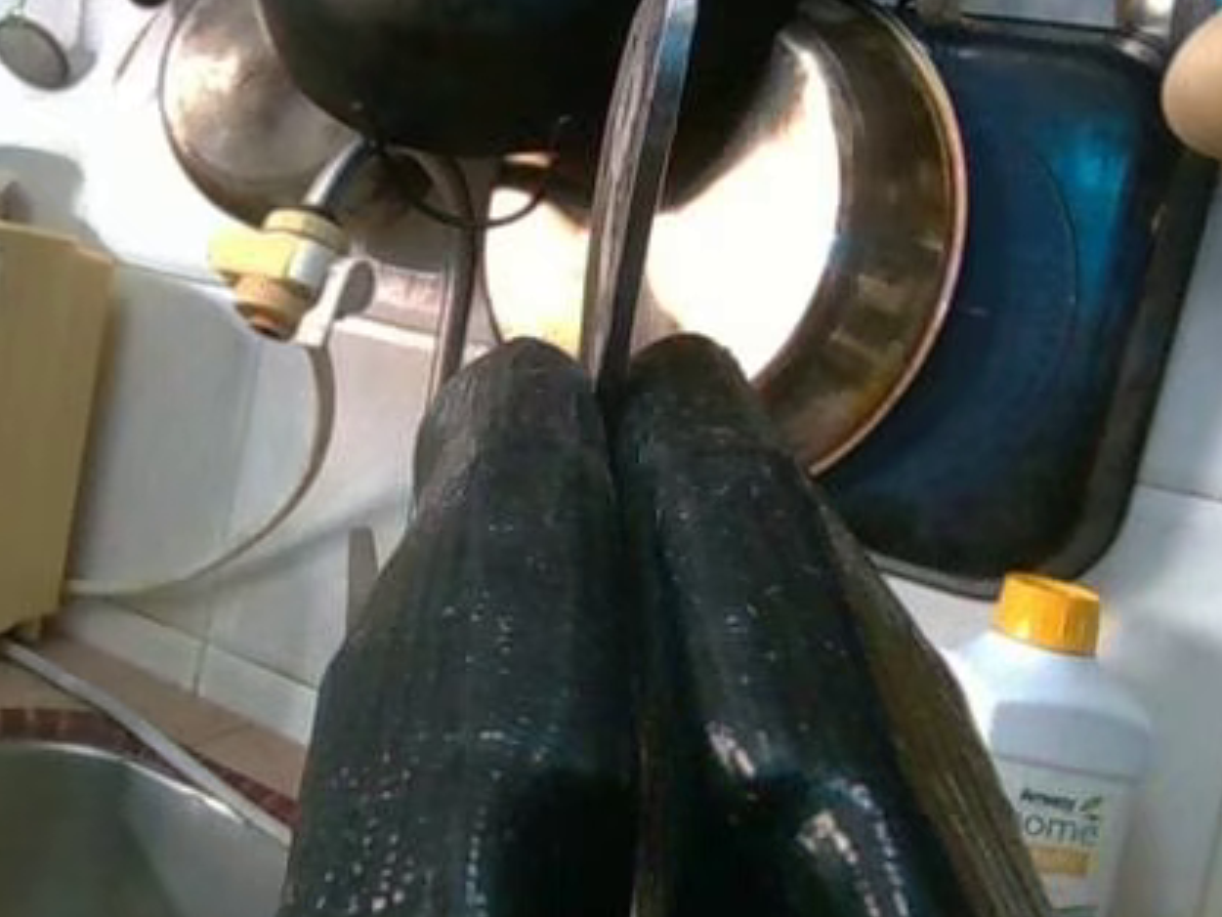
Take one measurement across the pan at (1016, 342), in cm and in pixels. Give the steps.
Physical span ~ 25.7 cm
Endpoints: (972, 594), (1072, 29)
Span in the image = sqrt((1072 - 972)**2 + (594 - 29)**2) = 574 px
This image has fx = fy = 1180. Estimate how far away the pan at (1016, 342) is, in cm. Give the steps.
Depth = focal length * physical span / span in the image = 1180 * 25.7 / 574 = 52.8 cm
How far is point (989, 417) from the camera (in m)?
0.516
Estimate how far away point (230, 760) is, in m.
0.709
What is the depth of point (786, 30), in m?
0.537
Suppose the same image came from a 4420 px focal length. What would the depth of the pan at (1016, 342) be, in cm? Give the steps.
Depth = focal length * physical span / span in the image = 4420 * 25.7 / 574 = 197.9 cm
